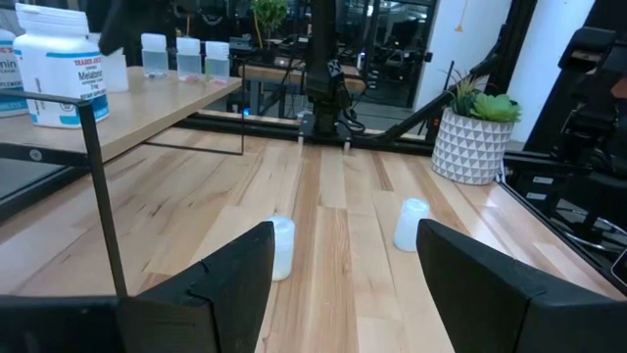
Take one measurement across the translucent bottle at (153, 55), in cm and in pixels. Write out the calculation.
Physical span ≈ 3.4 cm
Opposite edges: (142, 56), (166, 54)
Span in pixels = sqrt((166 - 142)^2 + (56 - 54)^2) = 24 px
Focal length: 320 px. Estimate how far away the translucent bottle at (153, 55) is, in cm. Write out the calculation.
Depth = focal length * physical span / span in pixels = 320 * 3.4 / 24 = 45.3 cm
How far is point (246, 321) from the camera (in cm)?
7.6
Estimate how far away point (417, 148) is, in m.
0.750
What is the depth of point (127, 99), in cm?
34.9
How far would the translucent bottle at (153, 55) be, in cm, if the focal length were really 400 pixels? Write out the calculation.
Depth = focal length * physical span / span in pixels = 400 * 3.4 / 24 = 56.7 cm
